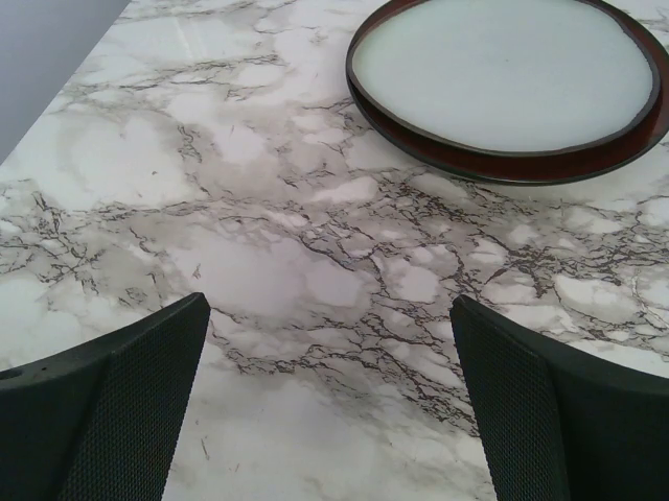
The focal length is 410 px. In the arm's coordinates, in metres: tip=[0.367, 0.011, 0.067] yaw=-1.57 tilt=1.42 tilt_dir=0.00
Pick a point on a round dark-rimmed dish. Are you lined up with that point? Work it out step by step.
Round dark-rimmed dish: at (593, 161)
Where the gripper would land, going straight down: (326, 351)
Gap right in the picture ≈ 0.145 m
Gap up in the picture ≈ 0.092 m
Picture right, in the arm's axes = (cos(yaw), sin(yaw)) = (cos(-1.57), sin(-1.57)) = (0.001, -1.000)
Picture up, in the arm's axes = (-sin(yaw), cos(yaw)) = (1.000, 0.001)
Move = gap right × picture right + gap up × picture up = 0.145 × (0.001, -1.000) + 0.092 × (1.000, 0.001) = (0.092, -0.145) m
New position = tip + move = (0.367, 0.011) + (0.092, -0.145) = (0.459, -0.134) m
Distance to move = √(0.092² + (-0.145)²) = 0.172 m
Lined up (within 0.02 m)? 0.172 ≥ 0.02, so no
